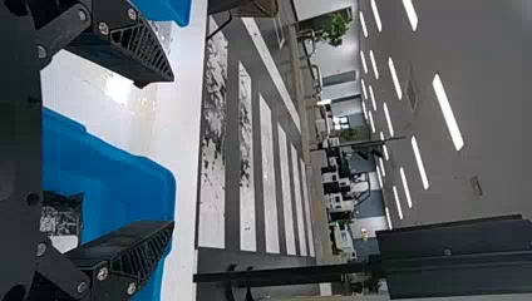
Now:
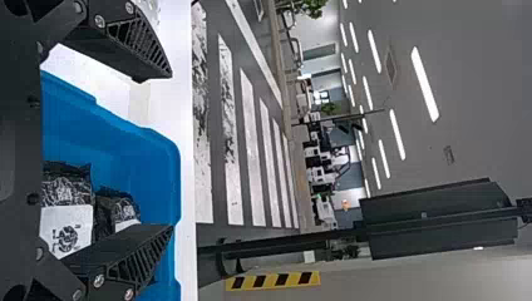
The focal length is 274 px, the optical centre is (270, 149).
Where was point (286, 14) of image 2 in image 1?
[307, 42]
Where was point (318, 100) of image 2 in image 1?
[337, 126]
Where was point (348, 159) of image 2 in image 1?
[368, 187]
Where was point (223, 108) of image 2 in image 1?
[241, 132]
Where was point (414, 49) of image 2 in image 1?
[436, 76]
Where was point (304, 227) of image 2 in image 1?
[320, 256]
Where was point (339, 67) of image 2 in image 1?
[359, 93]
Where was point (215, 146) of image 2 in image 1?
[230, 169]
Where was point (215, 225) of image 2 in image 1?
[226, 250]
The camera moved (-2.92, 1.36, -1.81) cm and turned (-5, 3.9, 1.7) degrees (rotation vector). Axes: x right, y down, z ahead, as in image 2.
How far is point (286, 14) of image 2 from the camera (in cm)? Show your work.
Same point in image 1: (307, 42)
Lens distortion: small
With the camera's turn undone = (307, 42) rotated by (5, -3.9, -1.7) degrees = (286, 13)
Parallax in y = 13 - 14 = -1 px, too small to triangulate
Depth: about 765.6 cm
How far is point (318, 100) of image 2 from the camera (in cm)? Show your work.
Same point in image 1: (337, 126)
Lens distortion: small
With the camera's turn undone = (337, 126) rotated by (5, -3.9, -1.7) degrees = (317, 100)
Parallax in x = 317 - 318 = -1 px, too small to triangulate
Depth: about 824.8 cm
